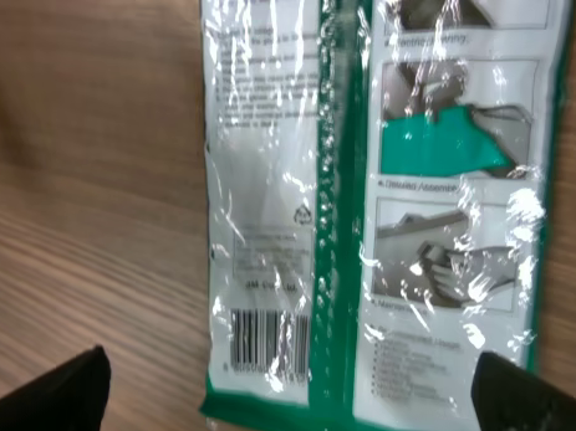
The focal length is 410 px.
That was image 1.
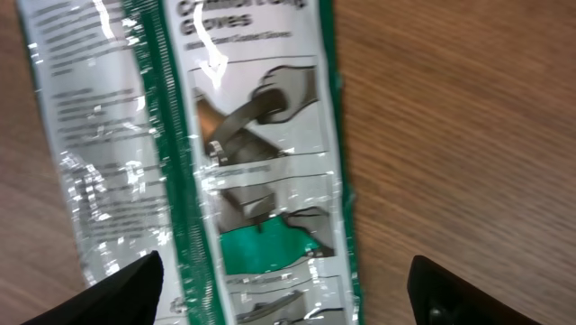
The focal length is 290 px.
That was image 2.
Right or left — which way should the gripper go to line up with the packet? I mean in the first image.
right
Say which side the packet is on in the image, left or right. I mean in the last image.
left
